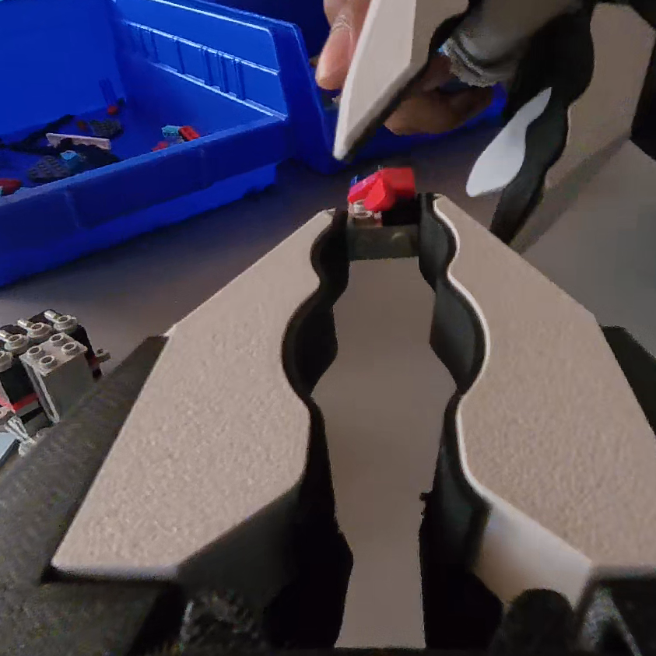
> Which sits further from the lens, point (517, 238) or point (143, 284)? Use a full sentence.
Between point (517, 238) and point (143, 284), the one that lies farther from the camera is point (143, 284).
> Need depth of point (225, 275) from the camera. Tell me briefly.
Point (225, 275) has a depth from the camera of 34.5 cm.
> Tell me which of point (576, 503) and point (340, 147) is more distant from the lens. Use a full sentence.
Between point (576, 503) and point (340, 147), the object deeper in the scene is point (340, 147).
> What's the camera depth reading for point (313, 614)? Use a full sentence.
From the viewpoint of this photo, point (313, 614) is 19.0 cm away.
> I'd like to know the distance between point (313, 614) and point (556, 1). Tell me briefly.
As the crow flies, point (313, 614) to point (556, 1) is 20.5 cm.
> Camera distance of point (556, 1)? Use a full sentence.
From the look of it, point (556, 1) is 19.2 cm from the camera.
